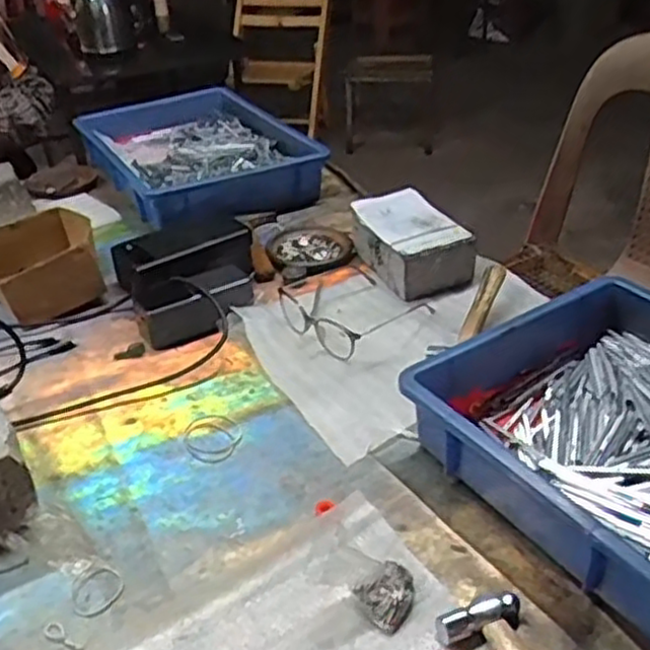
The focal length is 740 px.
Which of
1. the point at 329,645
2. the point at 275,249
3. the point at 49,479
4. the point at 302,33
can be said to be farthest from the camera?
the point at 302,33

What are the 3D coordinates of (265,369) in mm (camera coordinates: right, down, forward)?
(-61, 46, 763)

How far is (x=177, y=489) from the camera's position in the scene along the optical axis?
0.64 m

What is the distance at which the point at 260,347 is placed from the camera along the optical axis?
79.0 centimetres

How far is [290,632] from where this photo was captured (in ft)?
1.70

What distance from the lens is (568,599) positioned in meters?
0.53

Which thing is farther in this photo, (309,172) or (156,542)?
(309,172)

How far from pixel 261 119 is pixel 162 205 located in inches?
12.01

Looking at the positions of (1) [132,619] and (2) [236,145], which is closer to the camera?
(1) [132,619]

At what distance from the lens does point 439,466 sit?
645mm

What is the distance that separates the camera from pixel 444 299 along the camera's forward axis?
84.8 centimetres

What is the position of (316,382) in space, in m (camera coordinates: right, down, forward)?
(-0.008, 0.057, 0.742)

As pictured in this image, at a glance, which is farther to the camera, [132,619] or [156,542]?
[156,542]

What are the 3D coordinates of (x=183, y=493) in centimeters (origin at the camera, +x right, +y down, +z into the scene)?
(-12.0, 14.2, 63.3)

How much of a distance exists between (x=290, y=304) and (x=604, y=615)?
1.459 feet

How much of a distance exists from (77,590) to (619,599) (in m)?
0.39

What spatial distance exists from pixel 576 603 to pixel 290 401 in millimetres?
314

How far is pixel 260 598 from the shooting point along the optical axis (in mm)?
536

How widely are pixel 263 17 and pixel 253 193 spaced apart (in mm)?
1557

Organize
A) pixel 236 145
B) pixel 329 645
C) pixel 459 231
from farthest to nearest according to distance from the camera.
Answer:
pixel 236 145 > pixel 459 231 > pixel 329 645

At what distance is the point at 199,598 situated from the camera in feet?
1.76

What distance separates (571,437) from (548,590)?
148 mm

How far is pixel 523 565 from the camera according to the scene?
1.811 ft
